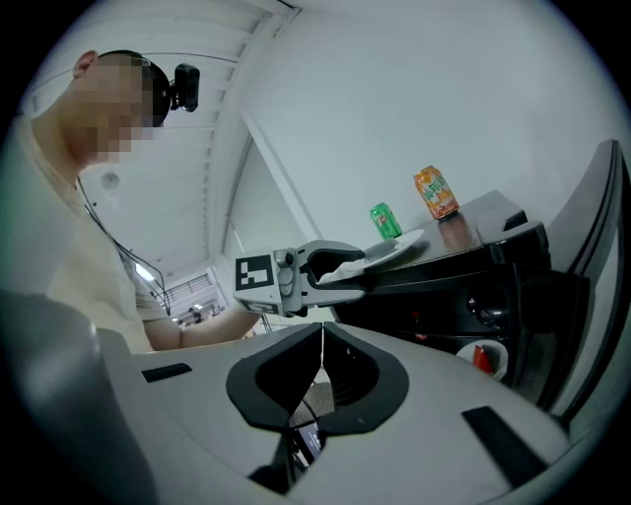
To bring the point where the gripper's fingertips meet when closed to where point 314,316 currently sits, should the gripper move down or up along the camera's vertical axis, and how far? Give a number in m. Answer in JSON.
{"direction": "down", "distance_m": 0.552}

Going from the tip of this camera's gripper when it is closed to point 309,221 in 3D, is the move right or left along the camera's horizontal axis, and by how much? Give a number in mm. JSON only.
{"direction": "left", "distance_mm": 59}

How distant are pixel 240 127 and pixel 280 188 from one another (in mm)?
1034

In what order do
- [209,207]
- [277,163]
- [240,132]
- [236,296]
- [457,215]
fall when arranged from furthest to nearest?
[209,207], [240,132], [277,163], [457,215], [236,296]

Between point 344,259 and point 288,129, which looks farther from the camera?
point 288,129

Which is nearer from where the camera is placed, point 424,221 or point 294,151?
point 424,221

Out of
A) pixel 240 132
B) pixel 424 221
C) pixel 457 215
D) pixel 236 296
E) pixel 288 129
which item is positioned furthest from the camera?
pixel 240 132

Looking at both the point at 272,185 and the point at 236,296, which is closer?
the point at 236,296

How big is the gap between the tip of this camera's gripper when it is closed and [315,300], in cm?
9.9

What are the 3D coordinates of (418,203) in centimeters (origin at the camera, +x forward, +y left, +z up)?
(44.8, -33.6, 16.5)

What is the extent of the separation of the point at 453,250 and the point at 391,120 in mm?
558

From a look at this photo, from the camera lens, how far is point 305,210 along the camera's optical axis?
81.2 cm

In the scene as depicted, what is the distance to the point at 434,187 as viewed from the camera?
0.816ft

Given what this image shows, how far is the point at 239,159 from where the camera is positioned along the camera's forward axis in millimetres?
1442

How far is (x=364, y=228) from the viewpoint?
2.035 ft

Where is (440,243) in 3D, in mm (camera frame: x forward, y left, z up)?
(154, -146, 10)

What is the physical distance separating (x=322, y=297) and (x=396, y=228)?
0.33 m

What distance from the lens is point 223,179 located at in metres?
1.61

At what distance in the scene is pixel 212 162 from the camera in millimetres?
1479

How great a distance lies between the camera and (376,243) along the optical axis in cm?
60.5

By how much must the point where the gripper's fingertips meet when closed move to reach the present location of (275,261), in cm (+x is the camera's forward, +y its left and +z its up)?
(10.0, 5.8, 3.8)

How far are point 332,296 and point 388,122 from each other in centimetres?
60.7

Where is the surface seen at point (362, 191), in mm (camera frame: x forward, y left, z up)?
(572, -168, 244)

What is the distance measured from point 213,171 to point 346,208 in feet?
6.47

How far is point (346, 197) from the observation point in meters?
0.63

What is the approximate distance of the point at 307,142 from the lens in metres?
0.66

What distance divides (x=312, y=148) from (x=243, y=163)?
128.7 centimetres
